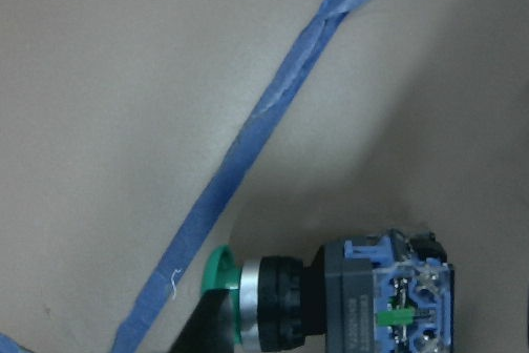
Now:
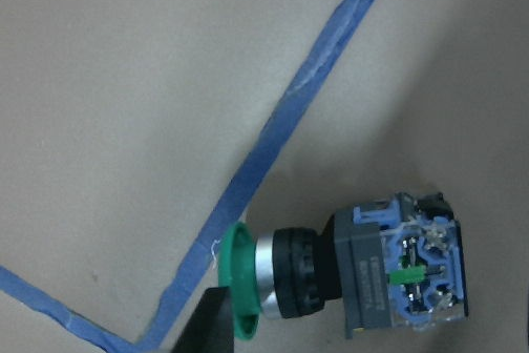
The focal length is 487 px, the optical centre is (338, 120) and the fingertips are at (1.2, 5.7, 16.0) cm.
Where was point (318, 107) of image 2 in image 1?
[283, 131]
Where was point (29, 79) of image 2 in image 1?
out of view
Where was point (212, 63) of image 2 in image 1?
[175, 86]
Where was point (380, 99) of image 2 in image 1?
[348, 123]
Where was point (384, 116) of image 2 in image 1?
[351, 140]
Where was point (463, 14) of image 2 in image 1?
[428, 38]
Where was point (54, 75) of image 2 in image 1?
[10, 96]
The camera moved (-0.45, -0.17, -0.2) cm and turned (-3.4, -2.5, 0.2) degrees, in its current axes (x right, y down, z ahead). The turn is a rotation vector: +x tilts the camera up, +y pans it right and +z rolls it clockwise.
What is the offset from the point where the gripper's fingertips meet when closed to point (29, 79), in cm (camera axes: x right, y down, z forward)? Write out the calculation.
Match in image 1: out of view, so can't triangulate
Depth ≈ 17.9 cm
Right of the camera = (x - centre x) × depth / focal length = (29 - 338) × 17.9 / 487 = -11.4 cm
Down from the camera = (y - centre y) × depth / focal length = (79 - 120) × 17.9 / 487 = -1.5 cm
From the fingertips = (right, down, depth) - fingertips = (-11.4, -1.5, 17.9) - (1.2, 5.7, 16.0) = (-12.6, -7.2, 1.9) cm
Would the fingertips close on that exact spot? no
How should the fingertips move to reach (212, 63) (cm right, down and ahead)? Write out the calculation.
Match in image 1: (175, 86)
Lens distortion: small
Corrected for the turn = (175, 86) rotated by (3.4, 2.5, -0.2) degrees = (197, 58)
Parallax in x = 197 - 212 = -15 px
Pixels from centre = 197 - 338 = -141 px
Depth = (focal length × move right - pixels from centre × move ahead) / parallax = (487 × (-0.45) - (-141) × (-0.2)) / (-15) = (-219.15 - 28.2) / (-15) = -247.35 / (-15) = 16.5 cm
Right of the camera = (x - centre x) × depth / focal length = (212 - 338) × 16.5 / 487 = -4.3 cm
Down from the camera = (y - centre y) × depth / focal length = (63 - 120) × 16.5 / 487 = -1.9 cm
From the fingertips = (right, down, depth) - fingertips = (-4.3, -1.9, 16.5) - (1.2, 5.7, 16.0) = (-5.5, -7.6, 0.5) cm
Would the fingertips close on that exact spot? no
